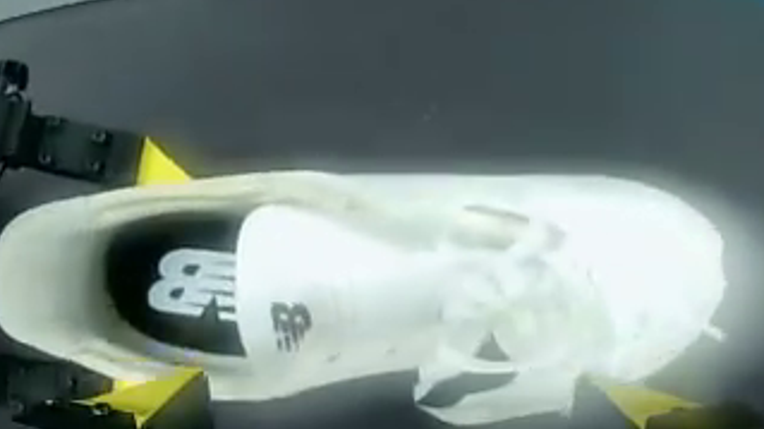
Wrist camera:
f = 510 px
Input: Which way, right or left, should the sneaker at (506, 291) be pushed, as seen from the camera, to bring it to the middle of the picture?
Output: Left.
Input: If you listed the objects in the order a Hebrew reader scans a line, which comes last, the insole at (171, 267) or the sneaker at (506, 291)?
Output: The insole.
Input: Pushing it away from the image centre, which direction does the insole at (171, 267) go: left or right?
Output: Left.
